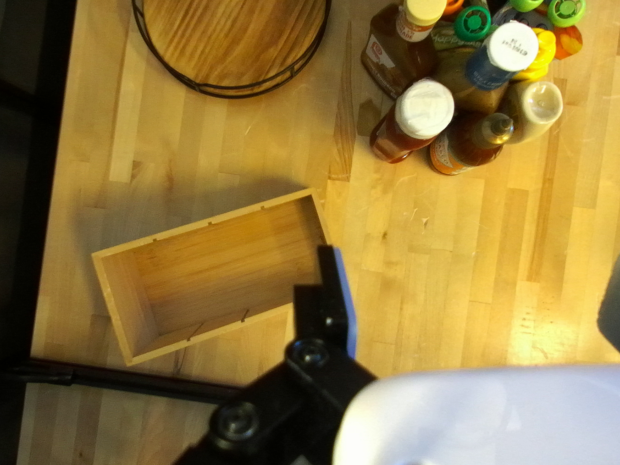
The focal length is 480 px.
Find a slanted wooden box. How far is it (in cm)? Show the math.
Pixel: (196, 279)
Edge pixels: (108, 310), (326, 242)
Apparent size = sqrt((326 - 108)**2 + (310 - 242)**2) = 228 px
Physical size ~ 26.9 cm
Distance from the camera = focal length * physical size / apparent size = 480 * 26.9 / 228 = 56.6 cm
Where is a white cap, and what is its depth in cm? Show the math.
Pixel: (425, 102)
Edge pixels: (403, 130), (447, 88)
Apparent size = sqrt((447 - 403)**2 + (130 - 88)**2) = 61 px
Physical size ~ 5.8 cm
Distance from the camera = focal length * physical size / apparent size = 480 * 5.8 / 61 = 45.6 cm
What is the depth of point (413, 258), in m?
0.612
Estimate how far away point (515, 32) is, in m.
0.403
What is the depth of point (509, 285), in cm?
60.8
